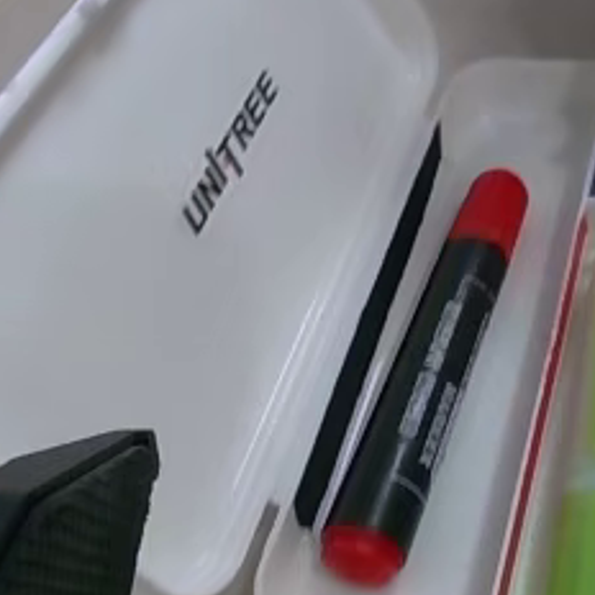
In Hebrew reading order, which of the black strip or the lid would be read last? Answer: the lid
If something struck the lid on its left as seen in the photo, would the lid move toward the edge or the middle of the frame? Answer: the middle
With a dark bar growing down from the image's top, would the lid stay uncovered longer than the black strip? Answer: no
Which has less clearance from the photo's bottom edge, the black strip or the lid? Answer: the black strip
